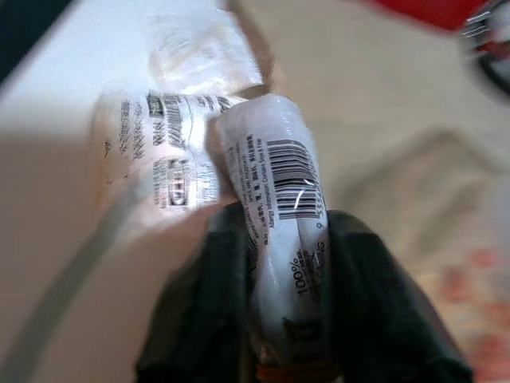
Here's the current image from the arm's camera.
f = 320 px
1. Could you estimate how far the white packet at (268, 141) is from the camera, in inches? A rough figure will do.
4 in or so.
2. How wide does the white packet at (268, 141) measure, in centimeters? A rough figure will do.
Just about 2 cm.
